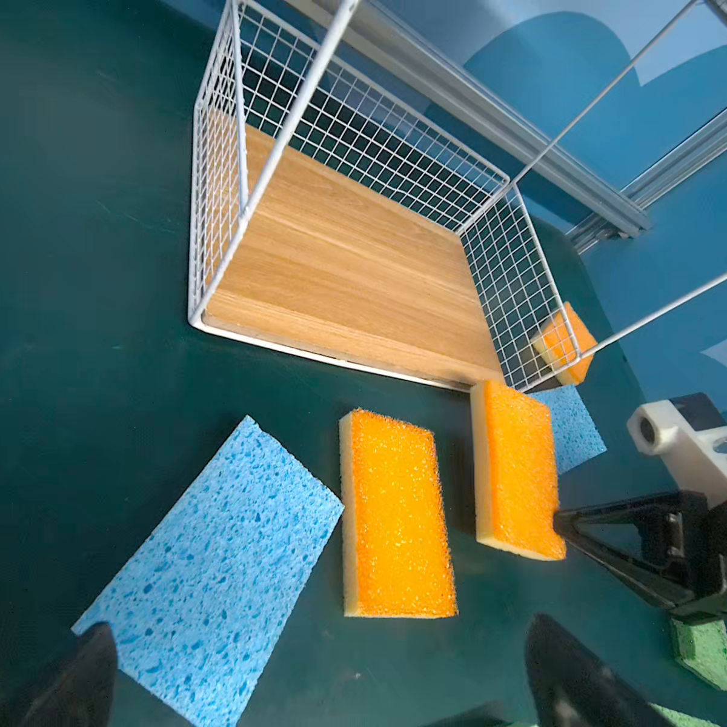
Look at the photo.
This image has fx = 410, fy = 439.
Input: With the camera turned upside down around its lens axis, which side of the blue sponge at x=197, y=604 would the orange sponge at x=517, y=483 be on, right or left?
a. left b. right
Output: a. left
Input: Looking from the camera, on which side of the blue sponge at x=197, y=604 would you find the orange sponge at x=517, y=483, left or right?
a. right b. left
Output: a. right
